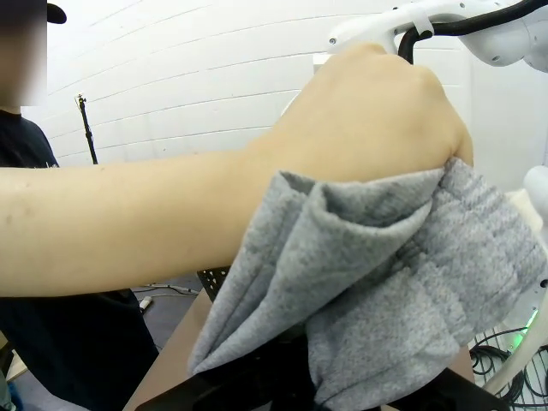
<question>Estimate the depth separation of point (117, 153) relative to point (205, 307).</question>
<answer>~1.4 m</answer>
<question>Give me the range from the camera to point (519, 140).</question>
<answer>~1.3 m</answer>
<question>Report the depth value at point (505, 142).</question>
<answer>~1.4 m</answer>
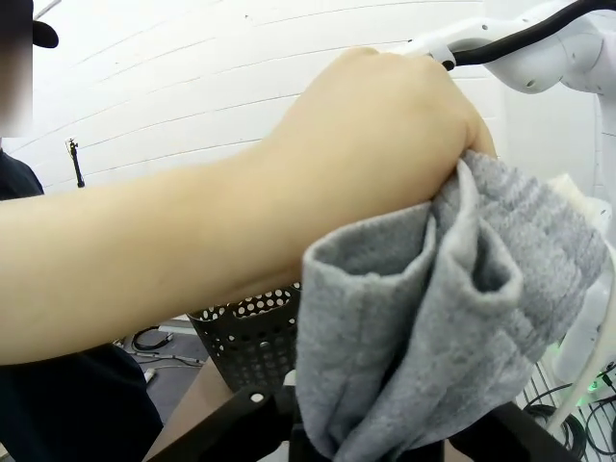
<question>Give me the range from the camera to point (143, 161).</question>
<answer>~1.9 m</answer>
<question>Report the depth value at point (91, 65).</question>
<answer>~1.7 m</answer>
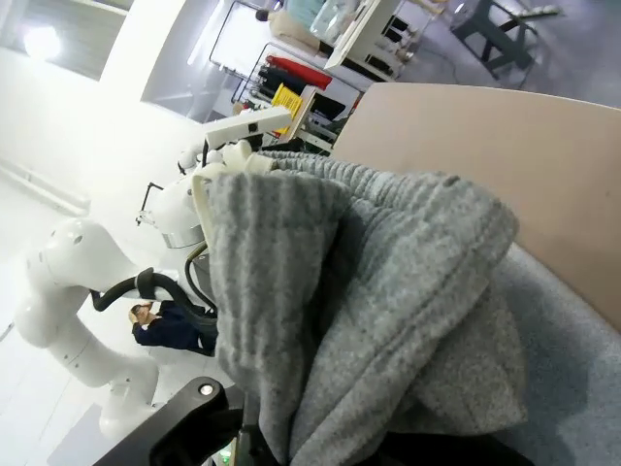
<question>Give me the range from the camera to point (74, 126).</question>
<answer>~3.6 m</answer>
<question>Report the depth value at point (81, 48).</question>
<answer>~3.3 m</answer>
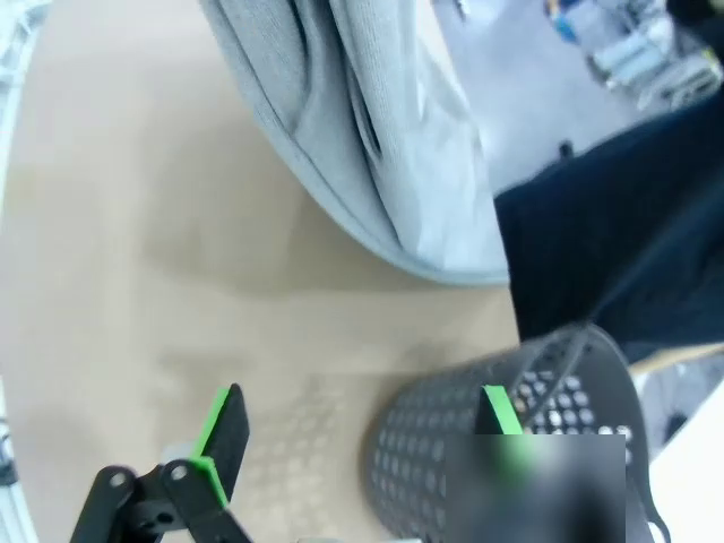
<question>Give me the range from the camera to point (210, 480).</question>
<answer>~0.1 m</answer>
<question>Report the depth value at point (570, 296).</question>
<answer>~0.5 m</answer>
